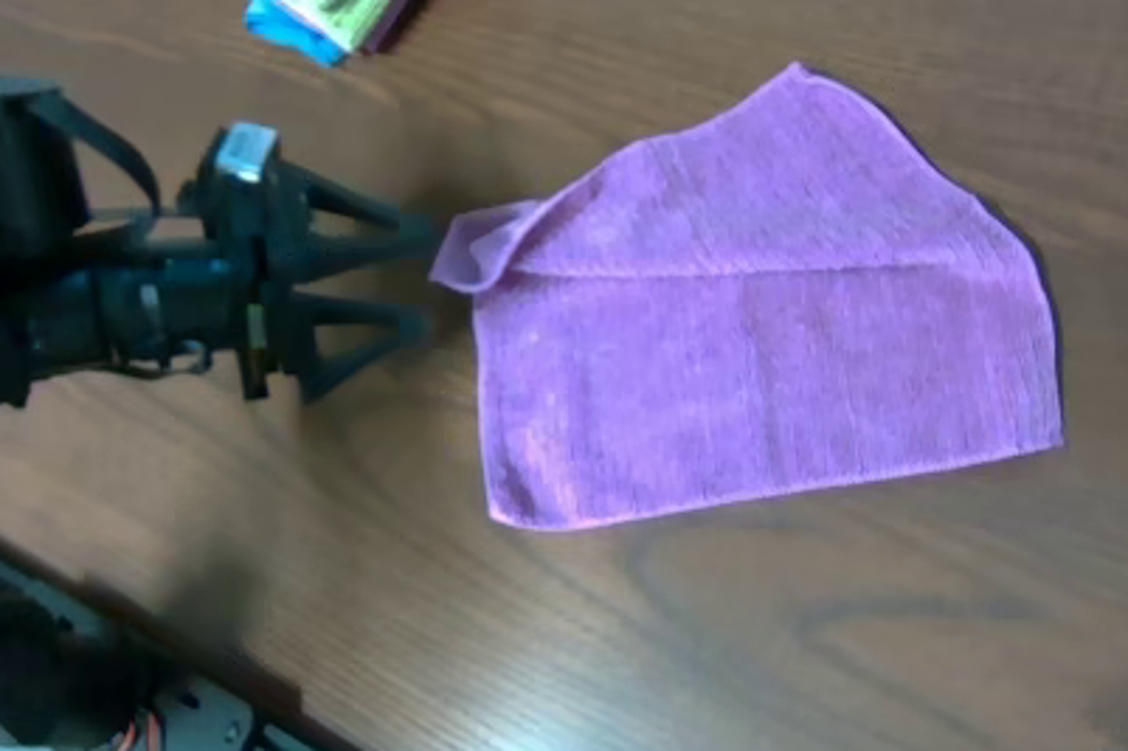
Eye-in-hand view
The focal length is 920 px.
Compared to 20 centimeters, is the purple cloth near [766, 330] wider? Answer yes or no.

yes

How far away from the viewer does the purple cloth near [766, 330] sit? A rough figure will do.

Approximately 48 centimeters.

